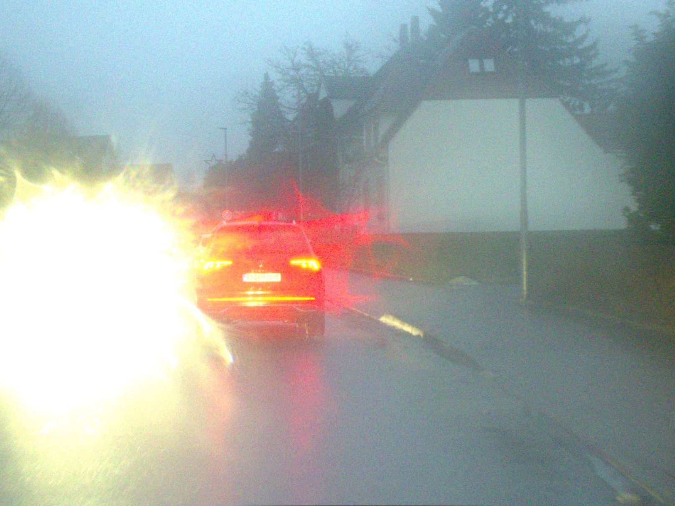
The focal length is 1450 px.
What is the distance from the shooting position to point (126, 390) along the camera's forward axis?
14.3m

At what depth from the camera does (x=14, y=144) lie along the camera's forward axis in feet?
222

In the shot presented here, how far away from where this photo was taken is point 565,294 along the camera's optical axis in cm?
2375

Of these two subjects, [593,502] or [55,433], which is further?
[55,433]

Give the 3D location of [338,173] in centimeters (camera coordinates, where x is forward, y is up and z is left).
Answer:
(6175, 338, -6)

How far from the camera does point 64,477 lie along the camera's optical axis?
9.22 m

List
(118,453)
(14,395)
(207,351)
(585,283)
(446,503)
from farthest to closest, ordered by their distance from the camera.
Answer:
(585,283) → (207,351) → (14,395) → (118,453) → (446,503)

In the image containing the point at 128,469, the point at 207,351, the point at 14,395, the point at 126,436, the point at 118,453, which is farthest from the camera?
the point at 207,351

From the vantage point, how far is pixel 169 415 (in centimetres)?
1206

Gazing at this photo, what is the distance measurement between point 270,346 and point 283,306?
0.56 meters

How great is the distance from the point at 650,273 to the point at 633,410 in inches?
282

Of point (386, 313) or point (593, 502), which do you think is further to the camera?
point (386, 313)

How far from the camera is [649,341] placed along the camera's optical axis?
18.3 metres

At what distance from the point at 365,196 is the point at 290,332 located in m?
43.1

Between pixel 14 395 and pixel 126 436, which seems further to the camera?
pixel 14 395

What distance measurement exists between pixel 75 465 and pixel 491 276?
25432 millimetres

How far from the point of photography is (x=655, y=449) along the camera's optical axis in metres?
9.80

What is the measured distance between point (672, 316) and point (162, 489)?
35.1ft

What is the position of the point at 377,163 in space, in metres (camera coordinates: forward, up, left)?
(66.62, 4.11, -1.84)

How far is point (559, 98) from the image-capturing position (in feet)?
203

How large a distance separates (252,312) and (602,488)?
10.9m

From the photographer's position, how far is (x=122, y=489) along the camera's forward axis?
877 centimetres

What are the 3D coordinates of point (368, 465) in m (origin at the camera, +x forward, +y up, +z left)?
(9.58, -1.40, -0.20)
